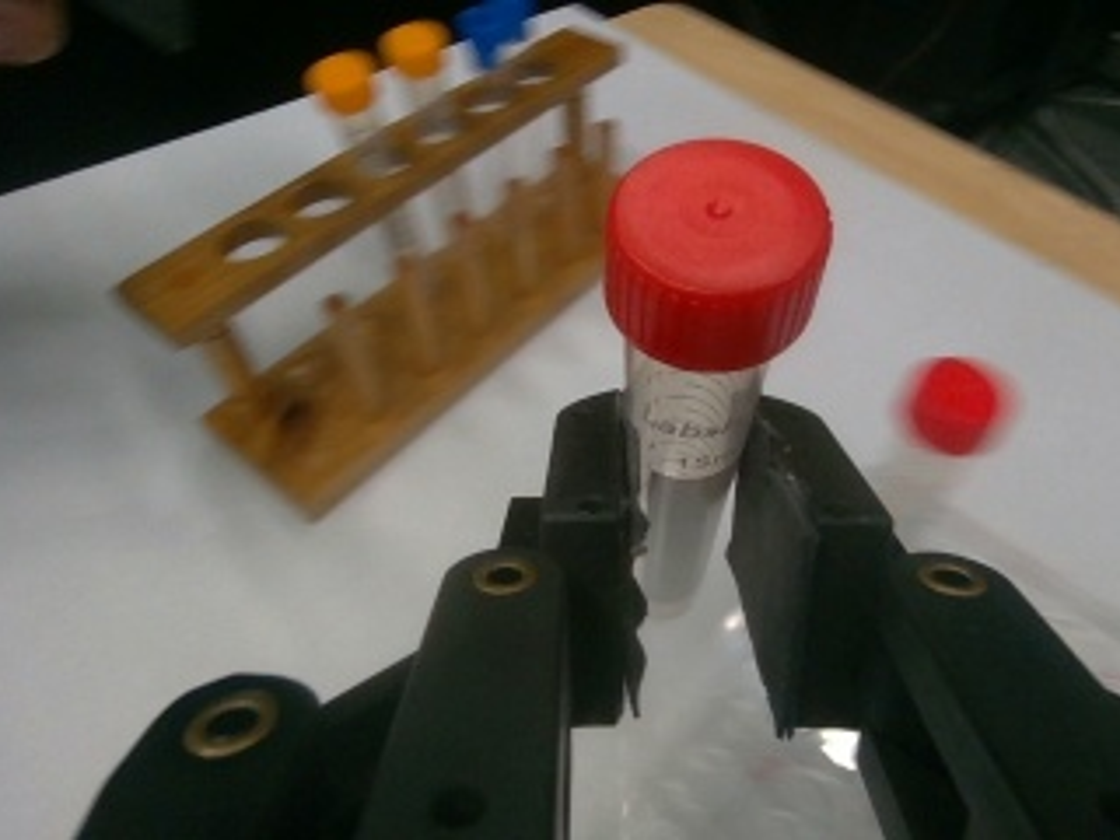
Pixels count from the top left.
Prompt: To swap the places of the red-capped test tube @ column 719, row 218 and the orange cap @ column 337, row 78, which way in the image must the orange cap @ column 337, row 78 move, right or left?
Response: right

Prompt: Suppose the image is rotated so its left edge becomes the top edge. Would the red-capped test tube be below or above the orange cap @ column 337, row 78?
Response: below

